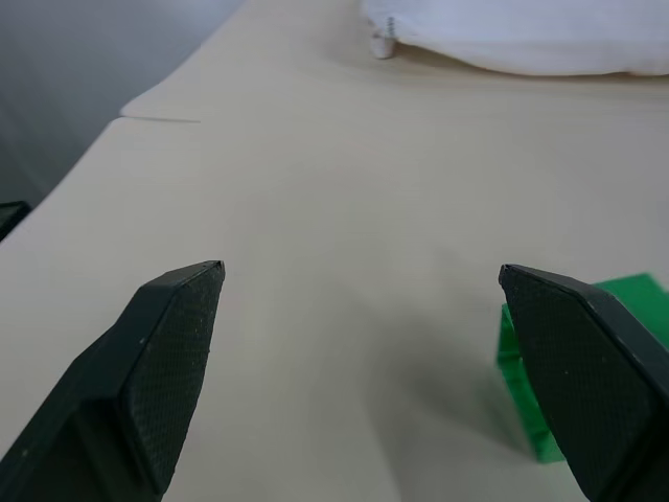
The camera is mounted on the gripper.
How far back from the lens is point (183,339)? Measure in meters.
0.074 m.

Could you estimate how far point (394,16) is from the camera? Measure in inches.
13.1 in.

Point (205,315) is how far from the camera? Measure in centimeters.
9.0 cm.

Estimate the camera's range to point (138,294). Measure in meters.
0.073 m.

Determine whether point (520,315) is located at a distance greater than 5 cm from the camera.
Yes.

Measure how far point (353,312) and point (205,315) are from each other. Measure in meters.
0.067 m.

